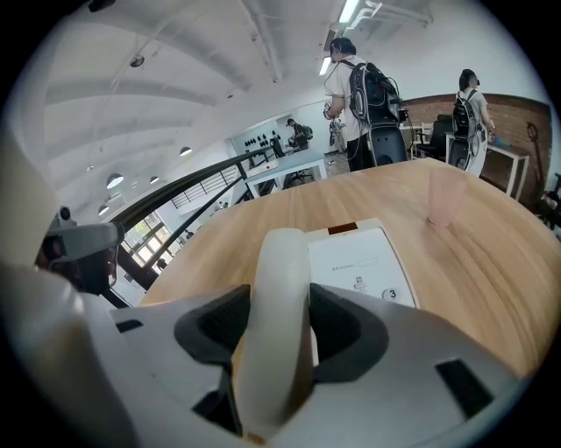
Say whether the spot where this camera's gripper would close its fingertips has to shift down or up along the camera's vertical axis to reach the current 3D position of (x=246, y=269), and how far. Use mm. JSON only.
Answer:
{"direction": "down", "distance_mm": 49}

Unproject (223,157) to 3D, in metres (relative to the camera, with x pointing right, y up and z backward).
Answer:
(-2.652, 3.038, -5.587)

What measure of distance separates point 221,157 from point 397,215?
269.33 inches

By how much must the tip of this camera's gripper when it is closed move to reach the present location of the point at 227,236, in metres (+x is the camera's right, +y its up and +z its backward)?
(-0.167, 0.002, -0.316)

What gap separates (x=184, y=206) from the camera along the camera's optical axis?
278.63 inches

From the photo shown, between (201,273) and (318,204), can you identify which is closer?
(201,273)

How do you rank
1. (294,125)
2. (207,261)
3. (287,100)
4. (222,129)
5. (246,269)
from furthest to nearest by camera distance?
(222,129) → (287,100) → (294,125) → (207,261) → (246,269)

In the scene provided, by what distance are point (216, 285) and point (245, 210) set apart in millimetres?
364

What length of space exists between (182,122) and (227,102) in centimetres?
202.1

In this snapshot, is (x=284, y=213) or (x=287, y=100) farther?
(x=287, y=100)

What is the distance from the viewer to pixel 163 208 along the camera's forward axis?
6238 mm

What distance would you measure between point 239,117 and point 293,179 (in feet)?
13.575

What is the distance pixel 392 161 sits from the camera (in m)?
0.708

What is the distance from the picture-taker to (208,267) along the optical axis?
0.319m

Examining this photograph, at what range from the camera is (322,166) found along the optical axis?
1098 millimetres

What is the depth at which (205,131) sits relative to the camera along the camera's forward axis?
482.9cm

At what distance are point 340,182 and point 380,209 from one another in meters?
0.235

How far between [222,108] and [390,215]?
6.711 m

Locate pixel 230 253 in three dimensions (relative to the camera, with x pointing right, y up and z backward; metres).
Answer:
(-0.130, -0.086, -0.338)

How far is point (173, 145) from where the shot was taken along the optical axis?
193.40 inches

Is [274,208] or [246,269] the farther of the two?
[274,208]

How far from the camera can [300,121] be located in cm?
446.0

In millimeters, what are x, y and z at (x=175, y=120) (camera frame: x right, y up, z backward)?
(-3993, 3907, -3533)

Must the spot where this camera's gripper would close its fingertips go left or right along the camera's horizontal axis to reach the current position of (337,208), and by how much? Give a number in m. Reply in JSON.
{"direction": "right", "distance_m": 0.161}

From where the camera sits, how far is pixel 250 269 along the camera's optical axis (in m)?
0.265

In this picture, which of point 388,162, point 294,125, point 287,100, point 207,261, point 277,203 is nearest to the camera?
point 207,261

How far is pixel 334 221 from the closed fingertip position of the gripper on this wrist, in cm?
24.0
